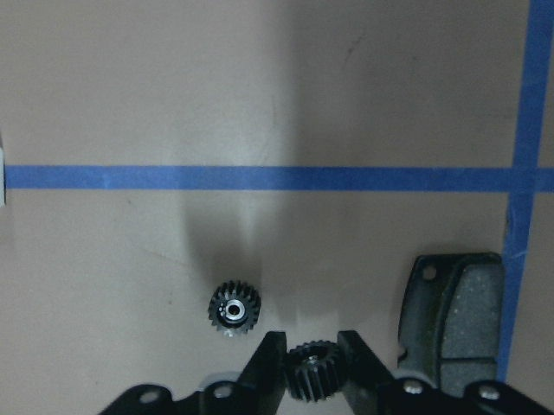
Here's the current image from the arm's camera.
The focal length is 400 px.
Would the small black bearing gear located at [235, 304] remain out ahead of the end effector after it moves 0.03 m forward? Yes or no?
No

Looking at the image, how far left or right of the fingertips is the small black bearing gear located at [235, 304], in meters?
Left by 0.031 m

